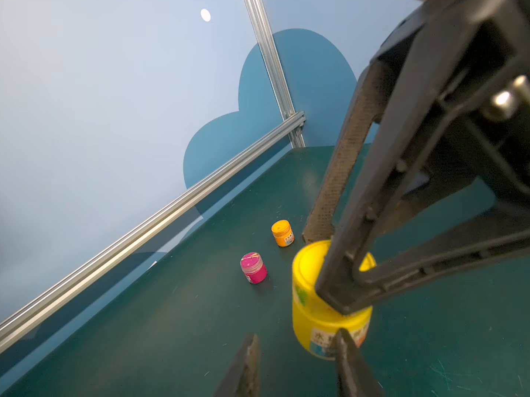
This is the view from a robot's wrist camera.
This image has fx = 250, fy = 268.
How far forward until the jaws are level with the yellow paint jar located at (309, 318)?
0.4 inches
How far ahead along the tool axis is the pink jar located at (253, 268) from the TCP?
8.5 inches
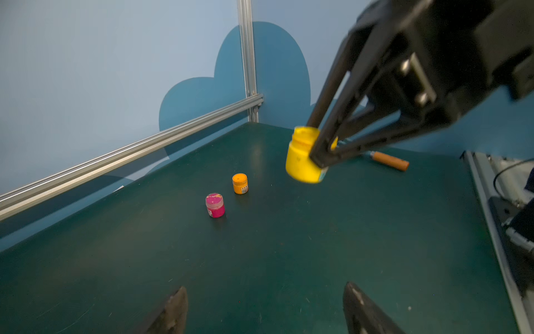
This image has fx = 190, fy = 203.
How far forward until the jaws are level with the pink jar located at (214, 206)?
9.0 inches
